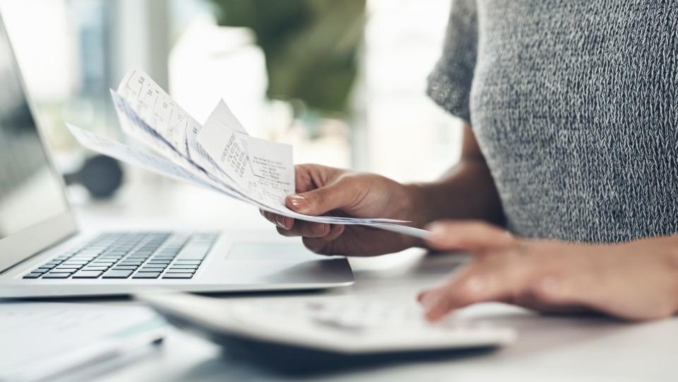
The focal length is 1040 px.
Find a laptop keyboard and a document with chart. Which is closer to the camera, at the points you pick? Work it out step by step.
Laptop keyboard: at (132, 256), depth ≈ 77.5 cm
Document with chart: at (209, 151), depth ≈ 67.9 cm
Compare the depths: 67.9 < 77.5
Answer: document with chart
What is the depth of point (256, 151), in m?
0.755
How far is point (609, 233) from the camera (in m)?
0.807
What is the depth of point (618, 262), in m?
0.574
